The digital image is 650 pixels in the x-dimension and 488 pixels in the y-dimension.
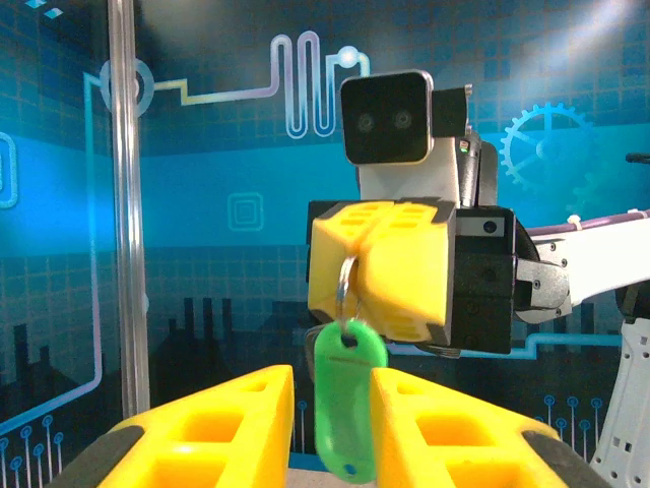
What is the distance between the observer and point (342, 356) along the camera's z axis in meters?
0.108

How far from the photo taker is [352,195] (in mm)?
736

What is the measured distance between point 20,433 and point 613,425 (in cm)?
79.9

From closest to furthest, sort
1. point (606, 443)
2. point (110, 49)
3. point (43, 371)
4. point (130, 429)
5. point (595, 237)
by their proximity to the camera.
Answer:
point (130, 429) < point (595, 237) < point (606, 443) < point (43, 371) < point (110, 49)

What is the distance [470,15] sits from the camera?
681 millimetres

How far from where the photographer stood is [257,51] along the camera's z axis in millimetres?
760

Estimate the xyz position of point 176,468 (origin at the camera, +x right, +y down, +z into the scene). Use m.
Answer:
(-0.022, 0.034, 0.059)

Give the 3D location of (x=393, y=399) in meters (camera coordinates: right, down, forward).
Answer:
(0.013, 0.029, 0.073)

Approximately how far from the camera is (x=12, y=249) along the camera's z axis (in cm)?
60.1

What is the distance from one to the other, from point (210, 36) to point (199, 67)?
6.5 centimetres

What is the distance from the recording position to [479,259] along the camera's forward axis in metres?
0.181

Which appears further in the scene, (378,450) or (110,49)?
(110,49)

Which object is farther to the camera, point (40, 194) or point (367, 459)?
point (40, 194)

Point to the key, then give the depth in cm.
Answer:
(346, 287), 11.2 cm

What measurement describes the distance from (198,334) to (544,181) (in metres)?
0.717

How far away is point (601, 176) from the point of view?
2.139 feet

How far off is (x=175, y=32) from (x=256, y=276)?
20.49 inches

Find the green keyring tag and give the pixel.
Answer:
(348,406)

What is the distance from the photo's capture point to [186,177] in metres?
0.804
